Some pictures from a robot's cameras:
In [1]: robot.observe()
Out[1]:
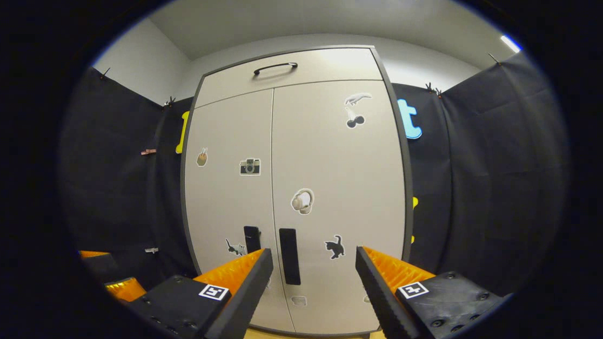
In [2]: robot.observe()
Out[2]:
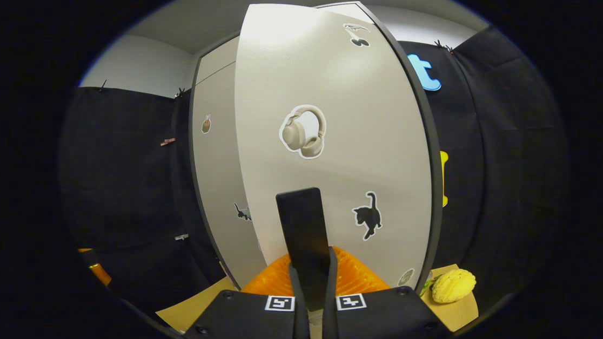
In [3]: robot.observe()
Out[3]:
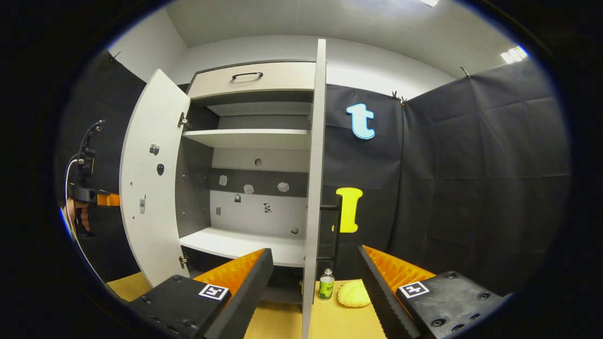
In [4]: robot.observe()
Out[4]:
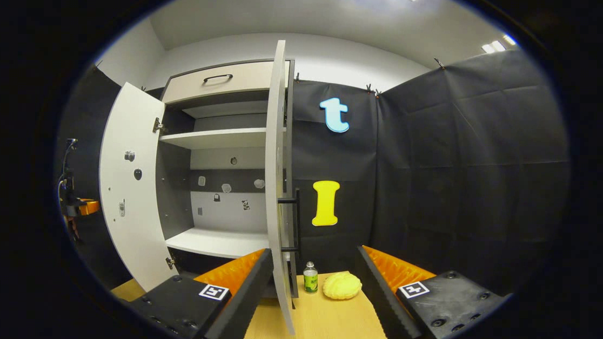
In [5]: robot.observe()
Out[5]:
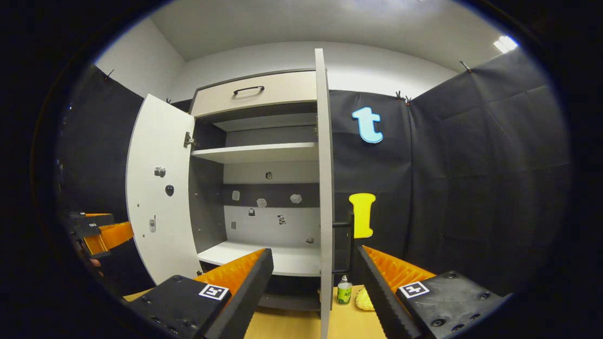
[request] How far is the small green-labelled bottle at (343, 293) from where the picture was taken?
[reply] It's 518 mm away.
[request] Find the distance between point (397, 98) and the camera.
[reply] Somewhere near 968 mm.
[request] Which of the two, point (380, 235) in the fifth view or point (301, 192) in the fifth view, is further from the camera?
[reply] It would be point (380, 235) in the fifth view.
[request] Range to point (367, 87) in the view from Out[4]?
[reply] Somewhere near 1086 mm.
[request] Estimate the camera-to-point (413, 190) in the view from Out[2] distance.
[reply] Looks like 155 mm.
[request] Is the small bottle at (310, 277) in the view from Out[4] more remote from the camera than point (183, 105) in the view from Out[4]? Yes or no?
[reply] yes
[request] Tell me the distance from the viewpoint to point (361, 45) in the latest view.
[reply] Looks like 1452 mm.
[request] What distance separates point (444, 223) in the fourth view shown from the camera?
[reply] Around 542 mm.
